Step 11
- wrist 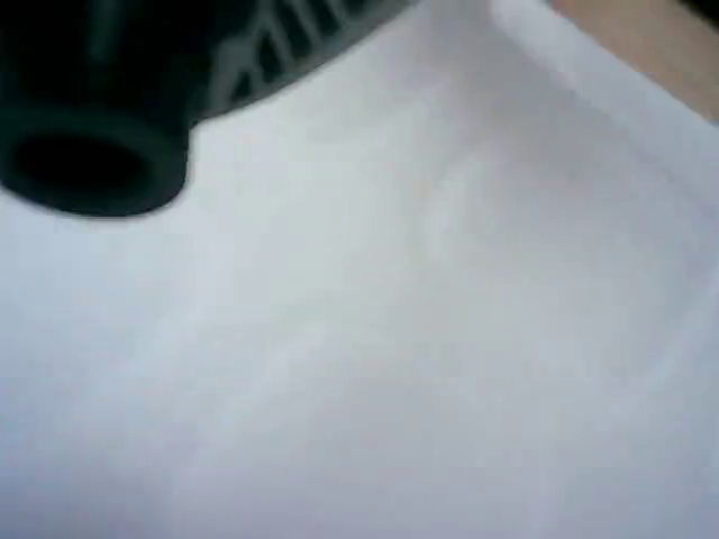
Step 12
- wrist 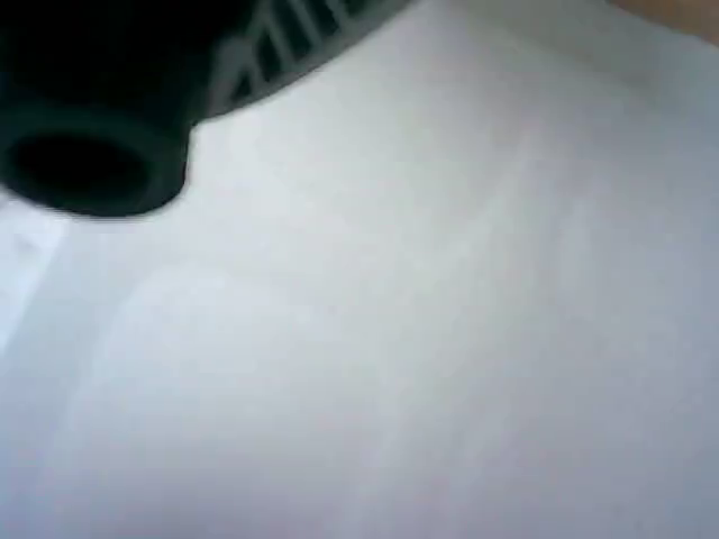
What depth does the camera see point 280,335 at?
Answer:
Around 0.231 meters.
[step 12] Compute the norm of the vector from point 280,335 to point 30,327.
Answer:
Around 0.108 meters.
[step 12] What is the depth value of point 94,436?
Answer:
Around 0.234 meters.
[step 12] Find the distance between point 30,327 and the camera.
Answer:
Around 0.223 meters.
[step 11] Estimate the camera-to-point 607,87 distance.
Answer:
Around 0.194 meters.
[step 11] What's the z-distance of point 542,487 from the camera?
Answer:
Around 0.258 meters.
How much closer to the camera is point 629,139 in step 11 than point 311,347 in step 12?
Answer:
0.032 meters.
